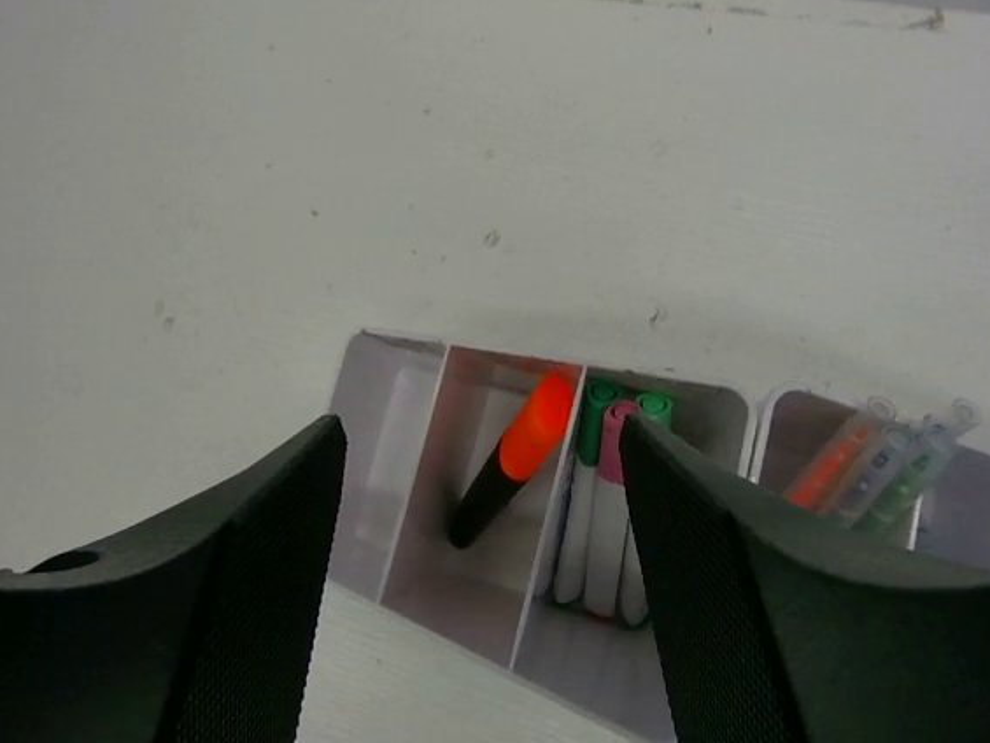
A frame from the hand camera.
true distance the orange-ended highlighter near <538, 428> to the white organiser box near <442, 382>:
0.04 meters
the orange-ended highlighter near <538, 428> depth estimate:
0.24 meters
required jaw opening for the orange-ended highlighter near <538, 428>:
0.02 meters
